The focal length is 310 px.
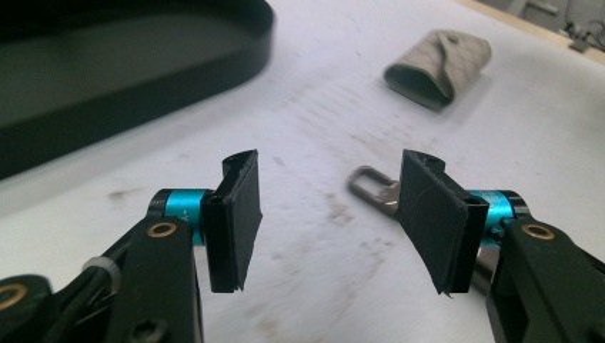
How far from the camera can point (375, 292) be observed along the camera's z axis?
0.481ft

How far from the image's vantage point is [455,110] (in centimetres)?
25.7

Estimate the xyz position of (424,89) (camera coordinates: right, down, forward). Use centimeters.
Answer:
(10.2, -6.9, 25.9)

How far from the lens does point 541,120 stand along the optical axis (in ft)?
0.877

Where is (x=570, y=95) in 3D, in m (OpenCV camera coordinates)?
(0.266, -0.076, 0.306)

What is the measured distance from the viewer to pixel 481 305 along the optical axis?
0.149m

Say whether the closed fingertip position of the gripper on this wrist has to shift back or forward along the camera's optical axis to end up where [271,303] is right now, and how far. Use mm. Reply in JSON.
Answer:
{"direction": "forward", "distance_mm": 23}

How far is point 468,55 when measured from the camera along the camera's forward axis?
262 millimetres

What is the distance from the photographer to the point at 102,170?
16.9cm

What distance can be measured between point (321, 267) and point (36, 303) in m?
0.116

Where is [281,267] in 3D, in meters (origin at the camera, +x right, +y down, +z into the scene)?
(-0.010, 0.046, 0.148)

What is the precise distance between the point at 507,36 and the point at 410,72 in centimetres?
21.5

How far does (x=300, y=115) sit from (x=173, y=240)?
168 millimetres

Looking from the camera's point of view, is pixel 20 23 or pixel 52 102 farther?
pixel 20 23

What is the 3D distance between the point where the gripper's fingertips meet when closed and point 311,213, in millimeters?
59

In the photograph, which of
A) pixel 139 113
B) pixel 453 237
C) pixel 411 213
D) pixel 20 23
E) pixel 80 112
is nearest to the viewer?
pixel 453 237

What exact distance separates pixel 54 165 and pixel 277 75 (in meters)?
0.161

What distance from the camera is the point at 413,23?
36.6cm

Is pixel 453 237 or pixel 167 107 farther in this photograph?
pixel 167 107

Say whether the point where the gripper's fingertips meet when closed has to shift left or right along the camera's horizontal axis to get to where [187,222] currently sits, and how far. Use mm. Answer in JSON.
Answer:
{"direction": "left", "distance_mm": 37}

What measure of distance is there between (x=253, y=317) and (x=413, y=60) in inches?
8.74

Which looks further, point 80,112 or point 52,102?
point 52,102

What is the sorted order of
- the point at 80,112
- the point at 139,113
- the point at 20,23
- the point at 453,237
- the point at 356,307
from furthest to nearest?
the point at 20,23 → the point at 139,113 → the point at 80,112 → the point at 356,307 → the point at 453,237

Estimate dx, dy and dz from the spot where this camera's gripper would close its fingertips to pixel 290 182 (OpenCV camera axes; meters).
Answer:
(-0.017, -0.001, 0.069)

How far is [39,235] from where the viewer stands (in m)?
0.142

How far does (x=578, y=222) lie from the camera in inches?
7.71

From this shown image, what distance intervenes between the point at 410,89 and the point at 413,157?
0.178 metres
